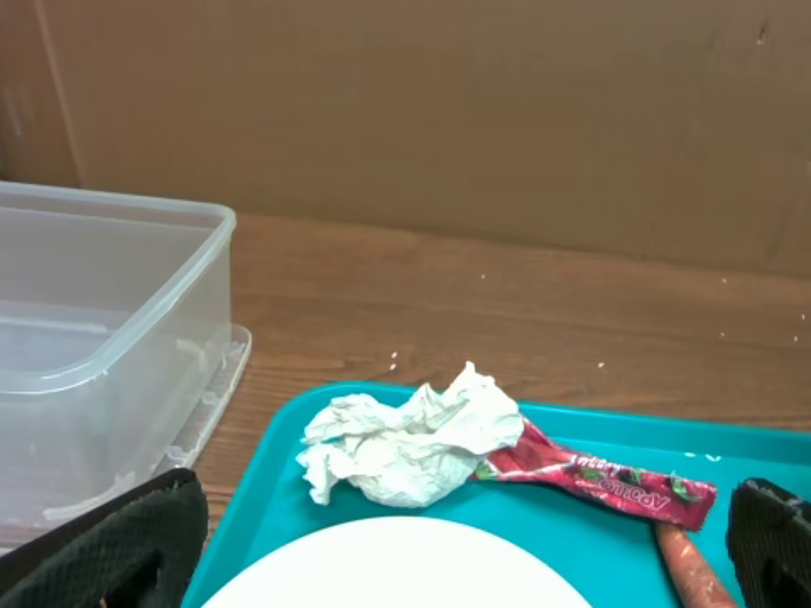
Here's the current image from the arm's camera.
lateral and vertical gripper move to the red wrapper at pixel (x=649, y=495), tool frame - 0.09 m to the right, 0.14 m down.
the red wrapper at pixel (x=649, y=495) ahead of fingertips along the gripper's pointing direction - 0.14 m.
